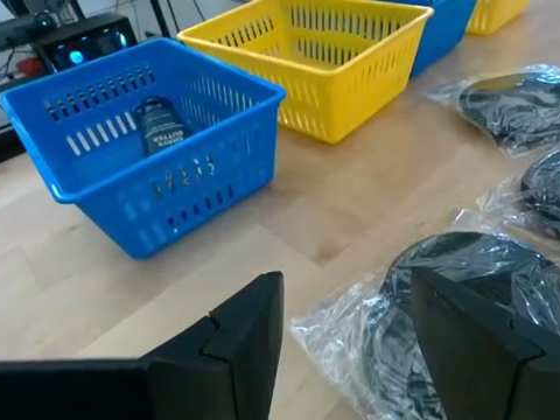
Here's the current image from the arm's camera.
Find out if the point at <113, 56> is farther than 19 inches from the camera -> Nope.
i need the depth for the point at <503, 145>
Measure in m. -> It's roughly 0.218 metres from the lens.
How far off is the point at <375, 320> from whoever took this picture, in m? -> It's roughly 0.148 metres from the lens.
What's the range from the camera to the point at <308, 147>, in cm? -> Roughly 25.1 centimetres from the viewpoint.
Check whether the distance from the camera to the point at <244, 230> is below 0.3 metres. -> Yep.
